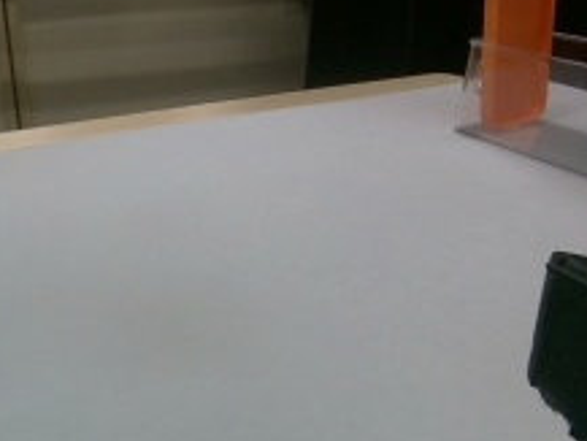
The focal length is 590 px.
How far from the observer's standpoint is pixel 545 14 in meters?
0.506

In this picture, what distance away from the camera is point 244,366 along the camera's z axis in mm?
223

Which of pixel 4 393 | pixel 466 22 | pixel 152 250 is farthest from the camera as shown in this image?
pixel 466 22

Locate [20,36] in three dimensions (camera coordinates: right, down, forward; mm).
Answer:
(-652, -443, 1324)

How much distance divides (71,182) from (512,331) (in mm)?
255

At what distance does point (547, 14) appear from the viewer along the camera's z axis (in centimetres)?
50.7

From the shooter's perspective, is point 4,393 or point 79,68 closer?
point 4,393

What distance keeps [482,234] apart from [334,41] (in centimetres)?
124.4

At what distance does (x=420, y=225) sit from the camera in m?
0.348

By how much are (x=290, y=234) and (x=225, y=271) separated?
54mm

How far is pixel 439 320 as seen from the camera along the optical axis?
26.7 centimetres

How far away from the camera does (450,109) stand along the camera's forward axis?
568 millimetres

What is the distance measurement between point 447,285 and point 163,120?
33.3cm

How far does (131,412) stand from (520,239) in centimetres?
24.0

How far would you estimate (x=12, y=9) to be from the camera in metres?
1.289

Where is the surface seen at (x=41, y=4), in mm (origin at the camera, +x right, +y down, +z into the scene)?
(-597, -517, 1326)

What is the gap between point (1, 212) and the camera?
30.8 centimetres

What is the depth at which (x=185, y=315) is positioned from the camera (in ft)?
0.810

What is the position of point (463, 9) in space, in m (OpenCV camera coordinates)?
(0.368, -0.466, 1.390)

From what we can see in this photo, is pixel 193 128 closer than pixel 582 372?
No

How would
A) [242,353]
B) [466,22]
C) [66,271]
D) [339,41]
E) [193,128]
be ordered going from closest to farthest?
[242,353]
[66,271]
[193,128]
[466,22]
[339,41]

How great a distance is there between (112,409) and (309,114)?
0.368m

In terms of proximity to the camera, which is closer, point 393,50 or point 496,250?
point 496,250
